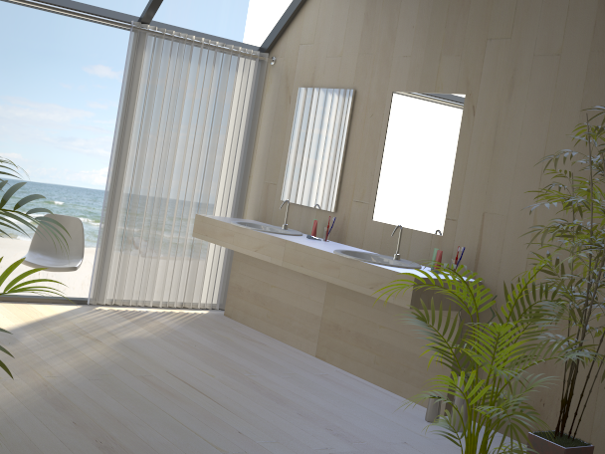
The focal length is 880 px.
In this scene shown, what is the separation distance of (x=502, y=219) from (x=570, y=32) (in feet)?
3.57

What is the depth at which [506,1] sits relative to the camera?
5.11 meters

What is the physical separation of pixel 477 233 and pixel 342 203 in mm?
1248

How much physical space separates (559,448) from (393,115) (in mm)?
2618

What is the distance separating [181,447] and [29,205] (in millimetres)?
13133

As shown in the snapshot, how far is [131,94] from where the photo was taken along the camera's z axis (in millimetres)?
6349

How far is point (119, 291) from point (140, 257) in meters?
0.29

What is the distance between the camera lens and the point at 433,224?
214 inches

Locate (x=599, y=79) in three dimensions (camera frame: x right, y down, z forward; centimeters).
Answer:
(154, -77, 458)

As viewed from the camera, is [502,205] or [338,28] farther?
[338,28]

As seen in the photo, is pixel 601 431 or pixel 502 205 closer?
pixel 601 431

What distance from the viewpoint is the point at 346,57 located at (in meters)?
6.25

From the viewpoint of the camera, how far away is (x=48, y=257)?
5.89 meters

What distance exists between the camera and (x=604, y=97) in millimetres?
4545

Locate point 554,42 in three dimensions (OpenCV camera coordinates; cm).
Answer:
(138, -101, 482)

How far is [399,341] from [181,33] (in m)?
2.89

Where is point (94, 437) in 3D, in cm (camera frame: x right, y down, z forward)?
(-88, 88, 374)

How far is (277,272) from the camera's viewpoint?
6.47 m

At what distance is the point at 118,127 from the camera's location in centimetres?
631

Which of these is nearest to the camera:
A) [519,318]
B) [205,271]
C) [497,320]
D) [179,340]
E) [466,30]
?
[519,318]

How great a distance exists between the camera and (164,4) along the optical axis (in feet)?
54.0

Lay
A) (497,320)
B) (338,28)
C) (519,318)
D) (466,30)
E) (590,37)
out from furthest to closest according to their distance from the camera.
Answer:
(338,28), (466,30), (497,320), (590,37), (519,318)

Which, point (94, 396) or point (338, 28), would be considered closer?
point (94, 396)
